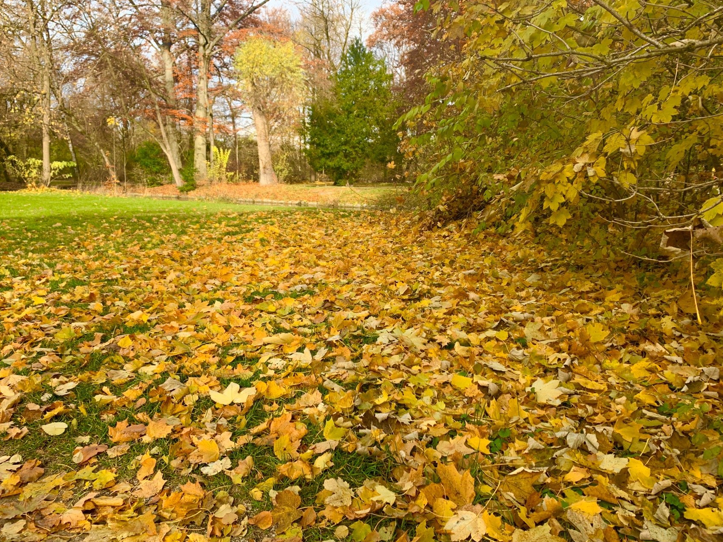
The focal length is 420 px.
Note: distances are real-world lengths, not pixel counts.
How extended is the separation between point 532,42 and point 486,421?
7.50 feet

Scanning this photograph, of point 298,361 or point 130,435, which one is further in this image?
point 298,361

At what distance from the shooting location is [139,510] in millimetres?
1574

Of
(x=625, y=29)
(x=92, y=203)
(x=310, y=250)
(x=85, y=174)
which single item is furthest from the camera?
(x=85, y=174)

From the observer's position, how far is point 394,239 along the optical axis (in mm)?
6352

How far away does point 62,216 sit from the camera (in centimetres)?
846

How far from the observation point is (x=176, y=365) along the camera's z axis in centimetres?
255

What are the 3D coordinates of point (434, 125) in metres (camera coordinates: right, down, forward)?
(0.92, -1.85, 5.46)

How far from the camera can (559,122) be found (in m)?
3.98

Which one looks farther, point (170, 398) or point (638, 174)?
point (638, 174)

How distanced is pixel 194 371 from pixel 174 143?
2273cm

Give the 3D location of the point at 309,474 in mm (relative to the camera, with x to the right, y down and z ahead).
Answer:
(-209, 813, 1681)

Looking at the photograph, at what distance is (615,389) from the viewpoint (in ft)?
7.05

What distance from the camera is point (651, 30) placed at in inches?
99.3

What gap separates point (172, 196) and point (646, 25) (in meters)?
16.6

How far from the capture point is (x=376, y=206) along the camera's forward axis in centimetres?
1084

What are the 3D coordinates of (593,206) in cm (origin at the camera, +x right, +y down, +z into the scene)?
(208, -57, 387)

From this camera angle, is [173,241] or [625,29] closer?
[625,29]

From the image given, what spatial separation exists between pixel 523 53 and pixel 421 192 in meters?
2.71

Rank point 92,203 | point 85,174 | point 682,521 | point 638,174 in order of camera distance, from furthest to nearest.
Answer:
point 85,174 > point 92,203 > point 638,174 > point 682,521

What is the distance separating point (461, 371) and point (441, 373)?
0.11m

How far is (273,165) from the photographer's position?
22.3m

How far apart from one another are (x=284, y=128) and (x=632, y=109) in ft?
67.8
